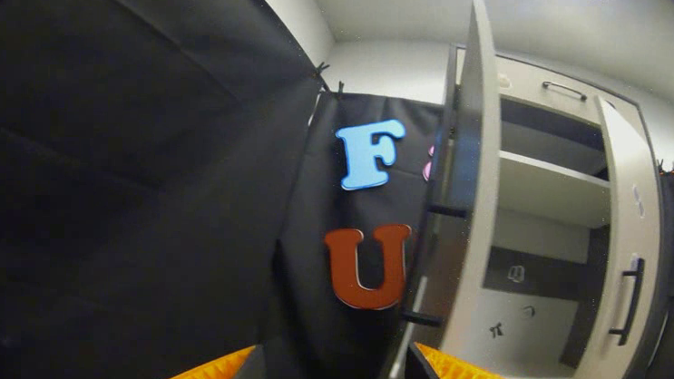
[request] Which is at less depth: the surface at [360, 209] or the surface at [332, 83]?
[reply] the surface at [360, 209]
[request] Check the photo: how much farther is the surface at [405, 5] than the surface at [347, 319]?
[reply] approx. 29.8 in
[request] quick q: the surface at [292, 151] farther from cam than the surface at [505, 66]? Write 1 for yes and 0 for no.
[reply] 1
[request] How far from the camera would you say the surface at [357, 139] is?
[reply] approx. 50.3 in
